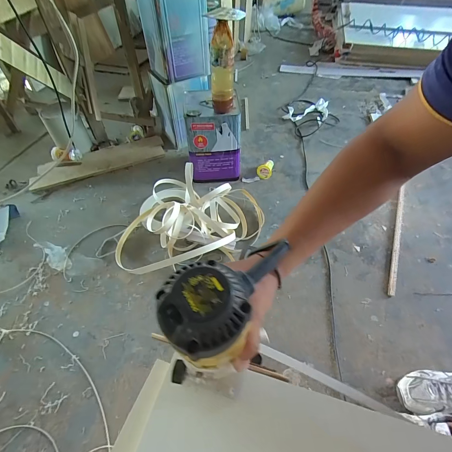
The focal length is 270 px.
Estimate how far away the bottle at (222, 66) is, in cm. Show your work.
Endpoints: (222, 20), (222, 113)
Real span ≈ 34.7 cm
Span in the image = 113 - 20 = 93 px
Distance from the camera = focal length * real span / span in the image = 270 * 34.7 / 93 = 100.7 cm
